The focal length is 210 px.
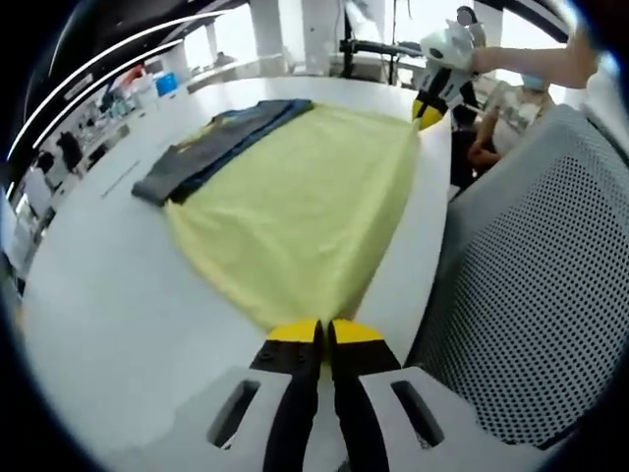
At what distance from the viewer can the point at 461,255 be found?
149 mm

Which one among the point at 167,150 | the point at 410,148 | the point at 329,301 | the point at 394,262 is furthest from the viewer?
the point at 167,150

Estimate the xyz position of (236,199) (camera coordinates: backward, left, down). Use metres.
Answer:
(-0.199, 0.089, -0.034)

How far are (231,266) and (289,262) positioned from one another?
0.047 m

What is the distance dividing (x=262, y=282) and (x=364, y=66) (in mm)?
2580

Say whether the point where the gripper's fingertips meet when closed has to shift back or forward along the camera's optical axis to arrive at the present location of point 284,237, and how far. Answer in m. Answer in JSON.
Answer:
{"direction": "forward", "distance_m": 0.042}

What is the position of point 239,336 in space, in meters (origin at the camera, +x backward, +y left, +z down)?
(-0.119, 0.057, 0.070)

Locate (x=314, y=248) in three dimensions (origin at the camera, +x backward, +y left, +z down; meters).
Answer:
(-0.160, 0.007, 0.012)

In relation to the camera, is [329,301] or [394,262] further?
[394,262]

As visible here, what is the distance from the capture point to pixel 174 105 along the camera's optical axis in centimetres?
66.1

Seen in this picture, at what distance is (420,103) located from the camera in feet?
0.852

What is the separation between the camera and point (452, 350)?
3.95 inches

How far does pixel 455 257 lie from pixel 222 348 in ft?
0.641

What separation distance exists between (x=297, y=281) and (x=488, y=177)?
20.6 cm

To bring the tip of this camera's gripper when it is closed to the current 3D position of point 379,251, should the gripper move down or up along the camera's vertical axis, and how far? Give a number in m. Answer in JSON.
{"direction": "up", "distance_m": 0.036}

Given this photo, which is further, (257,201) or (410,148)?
(410,148)

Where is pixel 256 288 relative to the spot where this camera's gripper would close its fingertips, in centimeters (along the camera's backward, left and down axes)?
(-1.6, 4.6, -1.0)

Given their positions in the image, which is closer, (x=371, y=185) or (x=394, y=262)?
(x=394, y=262)

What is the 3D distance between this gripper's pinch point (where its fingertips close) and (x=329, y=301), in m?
0.010

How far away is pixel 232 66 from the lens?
198.4 centimetres

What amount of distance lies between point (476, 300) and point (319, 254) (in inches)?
4.74

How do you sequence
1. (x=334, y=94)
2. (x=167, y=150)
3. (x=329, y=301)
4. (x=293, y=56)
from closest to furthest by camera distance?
(x=329, y=301) < (x=167, y=150) < (x=334, y=94) < (x=293, y=56)

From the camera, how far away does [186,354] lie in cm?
10.8

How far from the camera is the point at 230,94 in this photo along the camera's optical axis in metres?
0.539

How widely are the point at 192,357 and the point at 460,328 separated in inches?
7.35

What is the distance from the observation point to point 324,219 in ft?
0.582

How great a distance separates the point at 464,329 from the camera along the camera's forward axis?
0.338 ft
